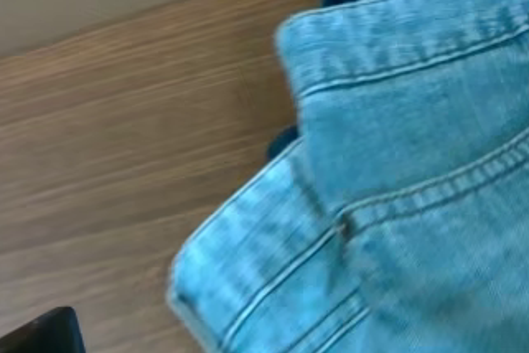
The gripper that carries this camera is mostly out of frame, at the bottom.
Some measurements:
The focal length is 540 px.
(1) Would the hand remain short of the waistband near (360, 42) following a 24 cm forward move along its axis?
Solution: Nope.
